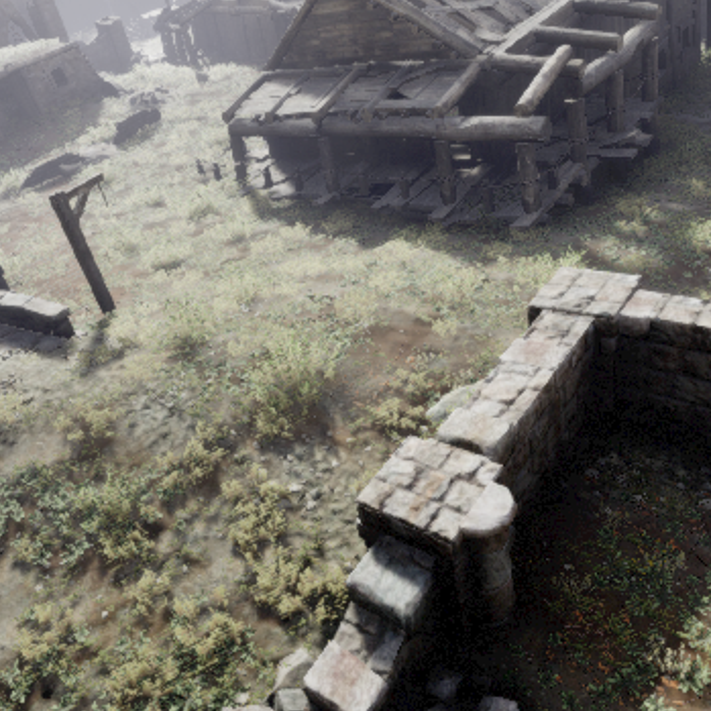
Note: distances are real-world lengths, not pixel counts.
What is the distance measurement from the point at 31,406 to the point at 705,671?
1112 cm

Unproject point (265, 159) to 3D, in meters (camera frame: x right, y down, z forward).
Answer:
(-3.69, -7.80, 25.34)

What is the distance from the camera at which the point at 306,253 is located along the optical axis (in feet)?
60.5

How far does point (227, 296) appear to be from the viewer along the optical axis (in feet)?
51.4

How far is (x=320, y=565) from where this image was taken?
9568 mm

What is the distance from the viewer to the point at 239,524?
1024 cm

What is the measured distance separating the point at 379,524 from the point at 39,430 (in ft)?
23.5

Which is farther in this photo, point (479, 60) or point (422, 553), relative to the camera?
point (479, 60)

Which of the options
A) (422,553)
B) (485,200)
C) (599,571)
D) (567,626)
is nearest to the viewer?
(422,553)

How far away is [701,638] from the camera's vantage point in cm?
846

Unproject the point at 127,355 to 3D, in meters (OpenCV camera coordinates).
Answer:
(-4.95, -0.01, 13.42)

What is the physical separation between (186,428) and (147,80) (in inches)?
1218

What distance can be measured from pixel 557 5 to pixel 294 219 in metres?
10.2

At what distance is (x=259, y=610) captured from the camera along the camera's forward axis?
8.99 metres

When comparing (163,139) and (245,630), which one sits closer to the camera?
(245,630)

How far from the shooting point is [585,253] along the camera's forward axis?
15802 mm

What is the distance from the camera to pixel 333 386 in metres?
12.6

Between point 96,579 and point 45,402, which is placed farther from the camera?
point 45,402

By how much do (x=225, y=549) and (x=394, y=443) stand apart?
11.3ft

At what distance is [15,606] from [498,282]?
11412mm

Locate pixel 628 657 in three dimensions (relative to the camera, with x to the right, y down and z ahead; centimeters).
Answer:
(306, 347, 828)

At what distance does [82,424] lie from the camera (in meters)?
11.7

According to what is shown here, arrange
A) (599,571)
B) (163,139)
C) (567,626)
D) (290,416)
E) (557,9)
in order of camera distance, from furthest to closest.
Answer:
(163,139) → (557,9) → (290,416) → (599,571) → (567,626)
